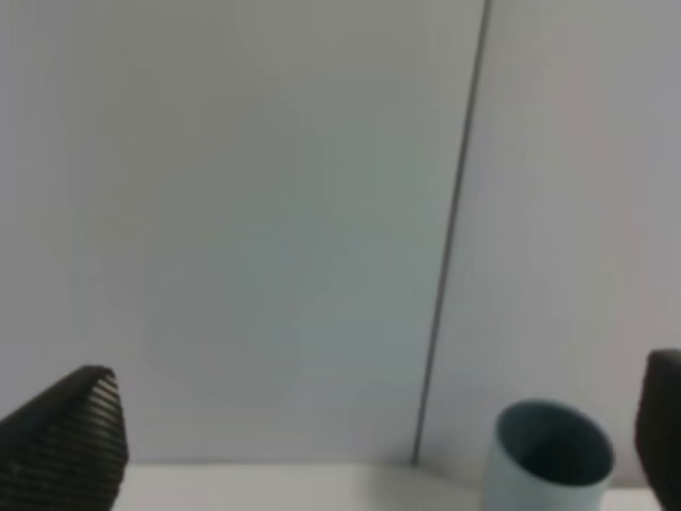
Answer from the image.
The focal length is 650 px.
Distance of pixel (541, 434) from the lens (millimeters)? Estimated at 452mm.
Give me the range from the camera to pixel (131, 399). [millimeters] Roughly 500mm.
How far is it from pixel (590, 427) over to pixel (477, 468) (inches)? About 5.0in.
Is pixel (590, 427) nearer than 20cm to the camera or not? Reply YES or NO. NO
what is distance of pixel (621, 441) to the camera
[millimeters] Pixel (621, 441) sits about 546mm away.
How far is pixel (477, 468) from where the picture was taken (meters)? Its depth is about 0.531m.
